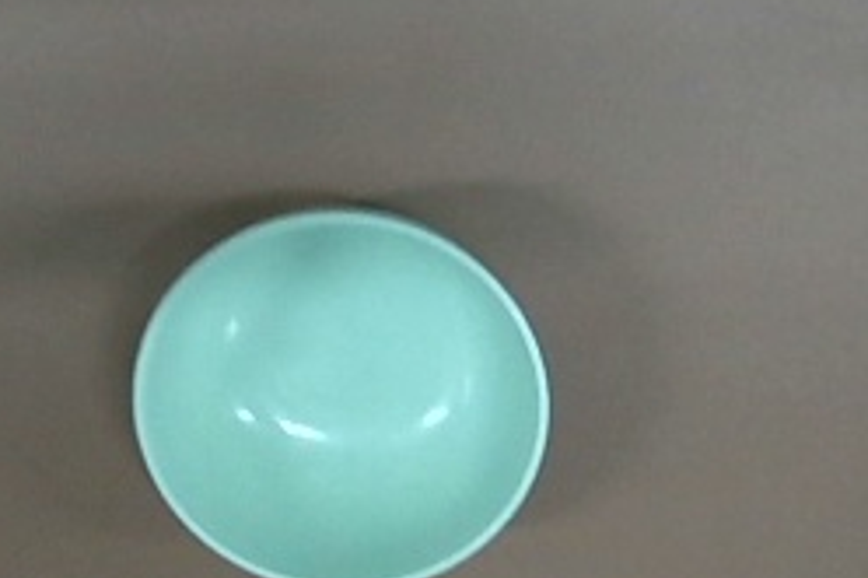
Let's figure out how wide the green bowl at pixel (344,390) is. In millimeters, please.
135 mm wide.
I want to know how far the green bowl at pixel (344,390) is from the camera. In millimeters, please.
Around 488 mm.
